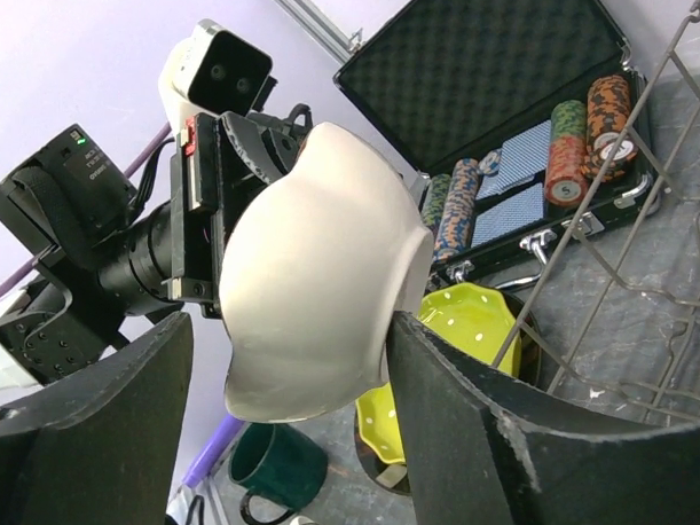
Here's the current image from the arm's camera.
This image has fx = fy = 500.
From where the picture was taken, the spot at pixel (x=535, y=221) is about 20.2 in away.
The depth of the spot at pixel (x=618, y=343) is 16.2 in.
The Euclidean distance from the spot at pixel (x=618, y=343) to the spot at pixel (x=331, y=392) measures 13.5 in.
